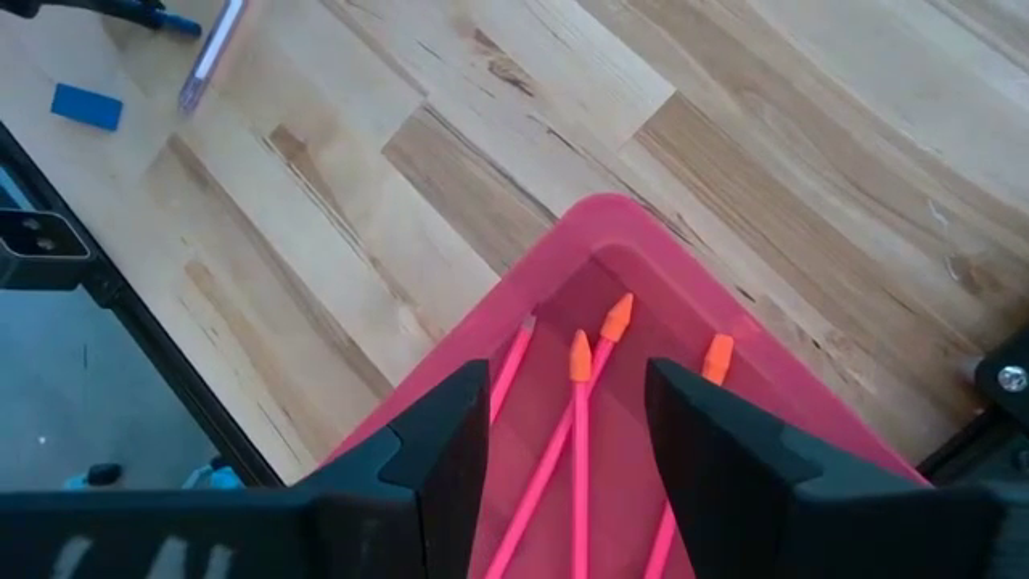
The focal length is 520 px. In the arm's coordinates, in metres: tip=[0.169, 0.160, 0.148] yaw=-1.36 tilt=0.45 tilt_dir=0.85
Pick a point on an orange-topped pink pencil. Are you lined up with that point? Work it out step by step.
Orange-topped pink pencil: pixel (581, 364)
Spot straight below the gripper: (634, 326)
Gap right in the image ≈ -0.027 m
Gap up in the image ≈ -0.020 m
Image right, in the arm's axes = (cos(yaw), sin(yaw)) = (cos(-1.36), sin(-1.36)) = (0.209, -0.978)
Image up, in the arm's axes = (-sin(yaw), cos(yaw)) = (0.978, 0.209)
Move = gap right * image right + gap up * image up = -0.027 * (0.209, -0.978) + (-0.020) * (0.978, 0.209) = (-0.025, 0.022) m
Goal = tip + move = (0.169, 0.160) + (-0.025, 0.022) = (0.144, 0.182) m
Length of the move = sqrt((-0.025)^2 + 0.022^2) = 0.033 m
Lined up (within 0.02 m)? 0.033 >= 0.02, so no
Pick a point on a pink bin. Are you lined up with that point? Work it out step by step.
Pink bin: pixel (608, 254)
Spot straight below the gripper: (634, 326)
Gap right in the image ≈ -0.014 m
Gap up in the image ≈ 0.036 m
Image right, in the arm's axes = (cos(yaw), sin(yaw)) = (cos(-1.36), sin(-1.36)) = (0.209, -0.978)
Image up, in the arm's axes = (-sin(yaw), cos(yaw)) = (0.978, 0.209)
Move = gap right * image right + gap up * image up = -0.014 * (0.209, -0.978) + 0.036 * (0.978, 0.209) = (0.032, 0.021) m
Goal = tip + move = (0.169, 0.160) + (0.032, 0.021) = (0.201, 0.181) m
Length of the move = sqrt(0.032^2 + 0.021^2) = 0.038 m
Lined up (within 0.02 m)? 0.038 >= 0.02, so no
